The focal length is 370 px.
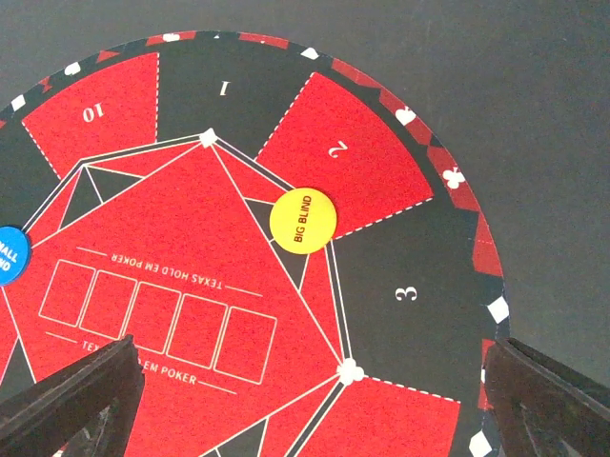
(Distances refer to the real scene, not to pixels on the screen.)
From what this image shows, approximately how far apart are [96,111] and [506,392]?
1.166 feet

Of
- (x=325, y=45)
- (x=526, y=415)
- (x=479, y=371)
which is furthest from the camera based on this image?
(x=325, y=45)

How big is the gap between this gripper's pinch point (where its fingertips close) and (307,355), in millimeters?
164

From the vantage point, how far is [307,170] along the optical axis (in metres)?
0.281

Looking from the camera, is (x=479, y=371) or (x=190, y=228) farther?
(x=190, y=228)

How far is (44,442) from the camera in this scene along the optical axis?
6.3 cm

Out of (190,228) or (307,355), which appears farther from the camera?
(190,228)

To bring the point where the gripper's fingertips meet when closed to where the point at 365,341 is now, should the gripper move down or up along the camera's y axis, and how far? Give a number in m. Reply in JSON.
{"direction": "down", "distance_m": 0.041}

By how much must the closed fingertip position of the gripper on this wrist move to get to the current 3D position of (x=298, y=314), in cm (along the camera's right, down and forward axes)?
(-0.4, 2.6, 16.3)

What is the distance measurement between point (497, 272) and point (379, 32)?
207 millimetres

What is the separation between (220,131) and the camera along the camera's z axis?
0.299 meters

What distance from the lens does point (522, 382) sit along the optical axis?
0.077 meters

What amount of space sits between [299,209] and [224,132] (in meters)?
0.092

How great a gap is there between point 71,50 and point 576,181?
43.3 centimetres

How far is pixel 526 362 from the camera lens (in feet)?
0.252

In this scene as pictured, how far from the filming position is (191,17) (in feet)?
1.087

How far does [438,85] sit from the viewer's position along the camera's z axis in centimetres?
28.3

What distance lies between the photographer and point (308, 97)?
294 millimetres

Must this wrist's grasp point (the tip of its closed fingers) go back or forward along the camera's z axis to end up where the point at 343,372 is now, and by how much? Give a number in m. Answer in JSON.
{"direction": "forward", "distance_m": 0.150}

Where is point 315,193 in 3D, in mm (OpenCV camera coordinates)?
(11, -26, 272)

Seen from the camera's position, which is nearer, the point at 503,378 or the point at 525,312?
the point at 503,378

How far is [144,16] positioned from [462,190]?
1.043ft

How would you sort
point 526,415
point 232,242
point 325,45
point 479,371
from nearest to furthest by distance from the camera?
point 526,415, point 479,371, point 232,242, point 325,45

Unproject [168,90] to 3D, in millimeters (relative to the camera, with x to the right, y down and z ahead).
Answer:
(-113, -118, 315)

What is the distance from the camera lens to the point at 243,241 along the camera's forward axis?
0.905 ft

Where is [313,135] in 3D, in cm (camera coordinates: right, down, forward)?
(0.9, -7.2, 28.6)

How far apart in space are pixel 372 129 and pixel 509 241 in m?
0.124
